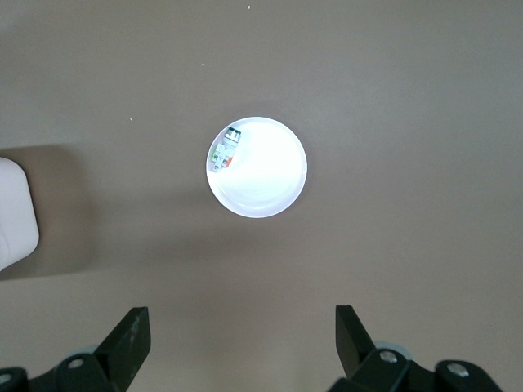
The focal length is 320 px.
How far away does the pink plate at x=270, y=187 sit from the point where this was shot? Approximately 596 millimeters
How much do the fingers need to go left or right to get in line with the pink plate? Right: 27 millimeters
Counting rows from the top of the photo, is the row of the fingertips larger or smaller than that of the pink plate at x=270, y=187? Larger
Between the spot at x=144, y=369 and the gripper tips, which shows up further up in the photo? The gripper tips
